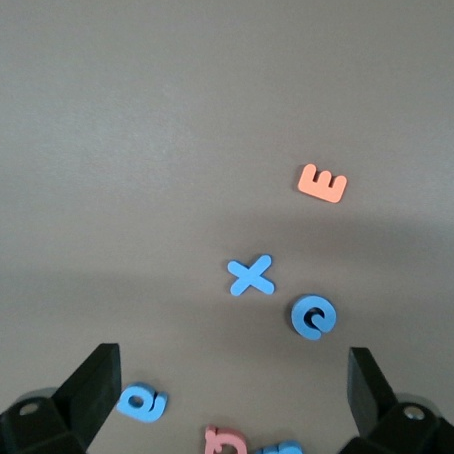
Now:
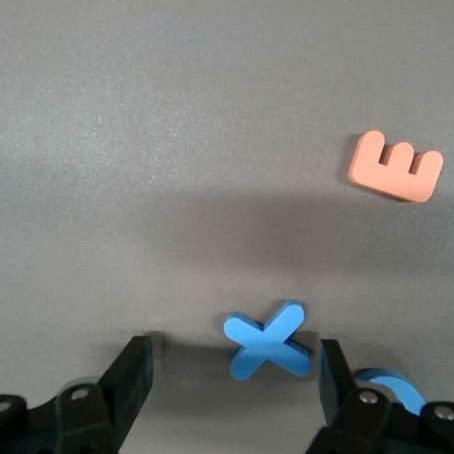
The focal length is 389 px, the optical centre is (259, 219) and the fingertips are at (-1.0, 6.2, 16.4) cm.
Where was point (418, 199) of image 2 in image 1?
[333, 201]
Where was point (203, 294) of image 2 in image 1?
[216, 250]
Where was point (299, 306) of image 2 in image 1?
[268, 256]
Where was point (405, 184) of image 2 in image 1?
[326, 192]
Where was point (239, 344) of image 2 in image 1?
[236, 276]
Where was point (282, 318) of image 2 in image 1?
[258, 262]
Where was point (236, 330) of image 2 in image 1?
[234, 268]
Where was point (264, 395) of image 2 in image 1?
[248, 305]
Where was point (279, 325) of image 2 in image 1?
[257, 266]
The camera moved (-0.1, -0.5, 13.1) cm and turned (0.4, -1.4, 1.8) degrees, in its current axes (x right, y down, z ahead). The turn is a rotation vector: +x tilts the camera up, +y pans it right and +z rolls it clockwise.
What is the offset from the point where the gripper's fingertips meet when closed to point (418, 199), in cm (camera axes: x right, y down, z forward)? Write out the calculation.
Same point in image 1: (333, 201)
Lens distortion: small
Without the rotation = (333, 201) rotated by (-0.4, 1.4, -1.8) degrees = (342, 201)
Disparity in x = 342 - 418 = -76 px
Pixels from centre = 342 - 259 = 83 px
Depth = (focal length * move right - pixels from centre * move ahead) / disparity = (389 * (-0.1) - 83 * 13.1) / (-76) = (-38.9 - 1087.3) / (-76) = -1126.2 / (-76) = 14.8 cm
Right of the camera = (x - centre x) * depth / focal length = (418 - 259) * 14.8 / 389 = 6.0 cm
Down from the camera = (y - centre y) * depth / focal length = (199 - 219) * 14.8 / 389 = -0.8 cm
From the fingertips = (right, down, depth) - fingertips = (6.0, -0.8, 14.8) - (-1.0, 6.2, 16.4) = (7.0, -7.0, -1.6) cm
Would the fingertips close on that exact spot? no
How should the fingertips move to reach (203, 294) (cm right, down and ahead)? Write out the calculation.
Same point in image 1: (216, 250)
Lens distortion: small
Without the rotation = (216, 250) rotated by (-0.4, 1.4, -1.8) degrees = (227, 254)
Disparity in y = 254 - 294 = -40 px
Pixels from centre = 254 - 219 = 35 px
Depth = (focal length * move down - pixels from centre * move ahead) / disparity = (389 * (-0.5) - 35 * 13.1) / (-40) = (-194.5 - 458.5) / (-40) = -653 / (-40) = 16.3 cm
Right of the camera = (x - centre x) * depth / focal length = (203 - 259) * 16.3 / 389 = -2.3 cm
Down from the camera = (y - centre y) * depth / focal length = (294 - 219) * 16.3 / 389 = 3.1 cm
From the fingertips = (right, down, depth) - fingertips = (-2.3, 3.1, 16.3) - (-1.0, 6.2, 16.4) = (-1.3, -3.1, -0.1) cm
Would the fingertips close on that exact spot? no
